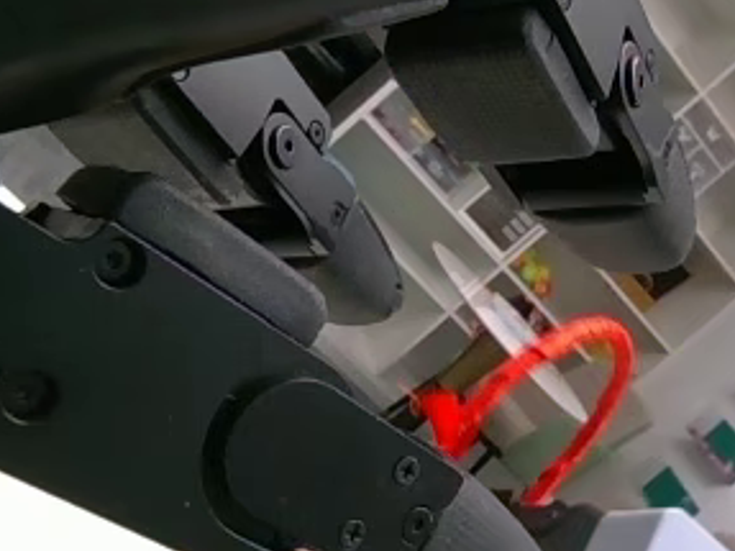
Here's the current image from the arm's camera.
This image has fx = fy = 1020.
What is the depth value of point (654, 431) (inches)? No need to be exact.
Approximately 154 inches.
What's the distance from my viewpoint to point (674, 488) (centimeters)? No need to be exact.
Its depth is about 363 centimeters.
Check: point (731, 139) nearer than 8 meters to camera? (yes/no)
Yes.
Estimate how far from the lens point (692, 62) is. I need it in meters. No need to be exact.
Maybe 3.85 meters.
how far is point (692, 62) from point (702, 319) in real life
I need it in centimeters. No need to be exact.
106 centimeters or so.
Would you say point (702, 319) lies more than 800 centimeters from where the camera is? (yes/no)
No.
